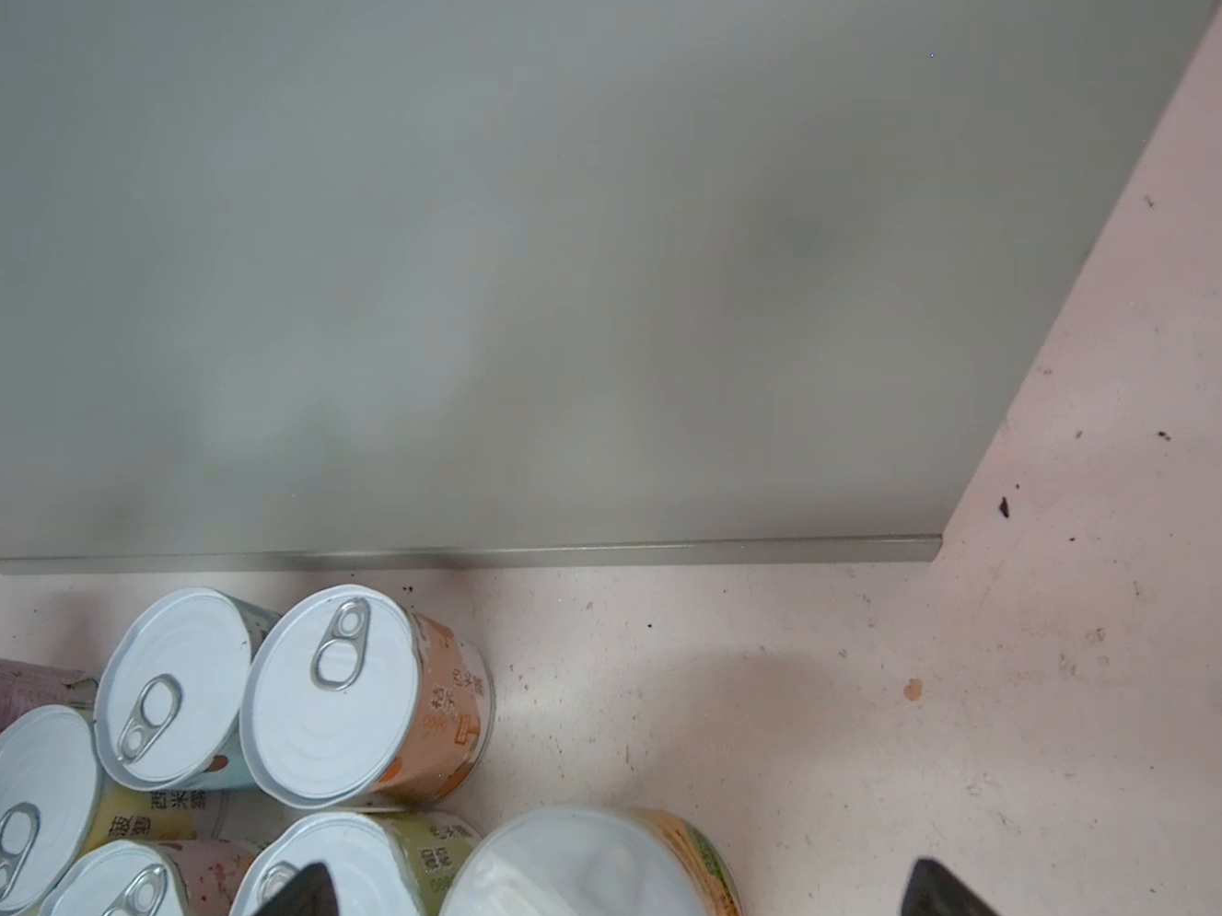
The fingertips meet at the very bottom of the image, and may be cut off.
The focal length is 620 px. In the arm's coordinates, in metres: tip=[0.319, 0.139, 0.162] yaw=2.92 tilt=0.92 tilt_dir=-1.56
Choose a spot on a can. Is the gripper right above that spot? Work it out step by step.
Can: pixel (366, 708)
Going straight down, the gripper lands at: (680, 871)
Offset right in the picture ≈ -0.114 m
Offset up in the picture ≈ 0.047 m
Picture right, in the arm's axes = (cos(yaw), sin(yaw)) = (cos(2.92), sin(2.92)) = (-0.976, 0.220)
Picture up, in the arm's axes = (-sin(yaw), cos(yaw)) = (-0.220, -0.976)
Move = offset right × picture right + offset up × picture up = -0.114 × (-0.976, 0.220) + 0.047 × (-0.220, -0.976) = (0.101, -0.071) m
Goal = tip + move = (0.319, 0.139) + (0.101, -0.071) = (0.420, 0.068) m
Distance to move = √(0.101² + (-0.071)²) = 0.123 m
Lined up (within 0.02 m)? 0.123 ≥ 0.02, so no
